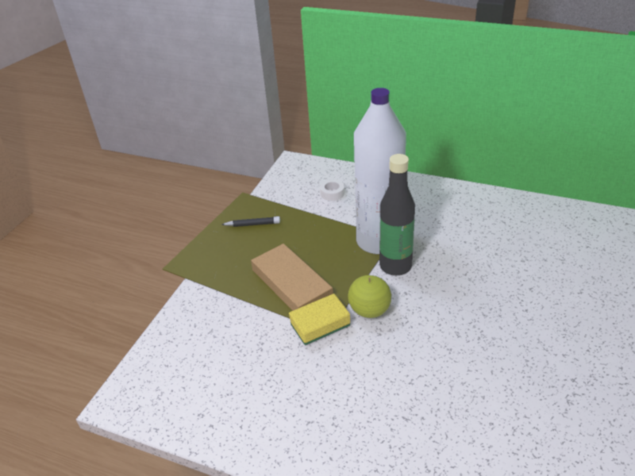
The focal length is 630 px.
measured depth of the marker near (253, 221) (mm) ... 1255
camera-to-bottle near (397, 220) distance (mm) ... 1052
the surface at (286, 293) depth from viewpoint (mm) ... 1074
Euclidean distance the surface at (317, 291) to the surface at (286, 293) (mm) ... 53
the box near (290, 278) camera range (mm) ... 1103
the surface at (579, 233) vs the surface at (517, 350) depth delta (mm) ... 202
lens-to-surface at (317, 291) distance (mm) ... 1074
